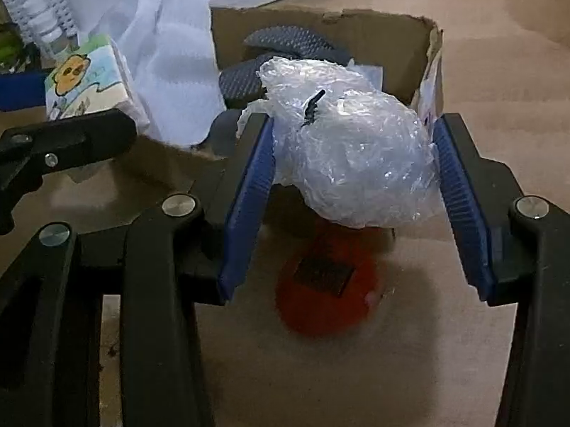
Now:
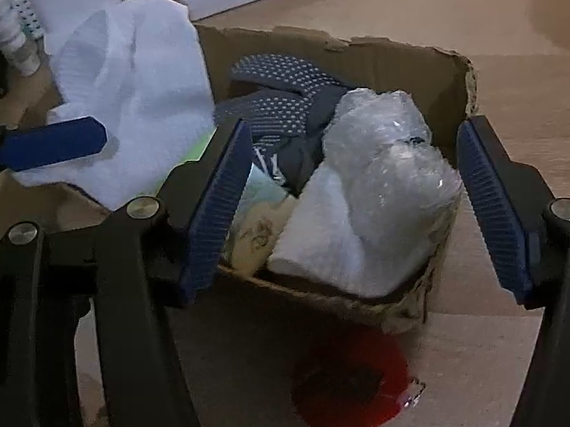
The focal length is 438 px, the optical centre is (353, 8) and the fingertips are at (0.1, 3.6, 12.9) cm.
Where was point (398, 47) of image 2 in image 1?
[380, 15]
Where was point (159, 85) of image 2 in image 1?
[174, 49]
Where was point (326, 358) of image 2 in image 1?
[304, 256]
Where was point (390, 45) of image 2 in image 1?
[374, 14]
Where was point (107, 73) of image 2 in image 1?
[131, 31]
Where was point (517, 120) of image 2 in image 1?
[486, 86]
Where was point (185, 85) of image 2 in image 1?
[195, 52]
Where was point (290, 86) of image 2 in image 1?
[291, 48]
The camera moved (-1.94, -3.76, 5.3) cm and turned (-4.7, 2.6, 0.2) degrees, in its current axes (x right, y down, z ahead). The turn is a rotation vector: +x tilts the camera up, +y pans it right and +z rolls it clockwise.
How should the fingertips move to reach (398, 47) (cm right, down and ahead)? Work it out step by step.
In image 1: (380, 15)
Lens distortion: small
Without the rotation = (380, 15) rotated by (4.7, -2.6, -0.2) degrees = (360, -21)
Shift in y = -21 - 47 = -68 px
Pixels from centre = -21 - 8 = -29 px
Depth = (focal length * move down - pixels from centre * move ahead) / shift = (438 * (-3.76) - (-29) * 5.3) / (-68) = (-1646.88 - (-153.7)) / (-68) = -1493.18 / (-68) = 22.0 cm
Right of the camera = (x - centre x) * depth / focal length = (398 - 353) * 22.0 / 438 = 2.3 cm
Down from the camera = (y - centre y) * depth / focal length = (47 - 8) * 22.0 / 438 = 2.0 cm
Offset = (right, down, depth) - fingertips = (2.3, 2.0, 22.0) - (0.1, 3.6, 12.9) = (2.2, -1.6, 9.1) cm
Between the fingers? no
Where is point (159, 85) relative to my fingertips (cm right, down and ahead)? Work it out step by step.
In image 1: (174, 49)
Lens distortion: significant, but it mostly cancels in the depth
Without the rotation = (174, 49) rotated by (4.7, -2.6, -0.2) degrees = (151, 14)
Shift in y = 14 - 85 = -71 px
Pixels from centre = 14 - 8 = 6 px
Depth = (focal length * move down - pixels from centre * move ahead) / shift = (438 * (-3.76) - 6 * 5.3) / (-71) = (-1646.88 - 31.8) / (-71) = -1678.68 / (-71) = 23.6 cm
Right of the camera: about -11.4 cm
Down from the camera: about 4.5 cm
Offset = (right, down, depth) - fingertips = (-11.4, 4.5, 23.6) - (0.1, 3.6, 12.9) = (-11.5, 0.9, 10.7) cm
Between the fingers? no
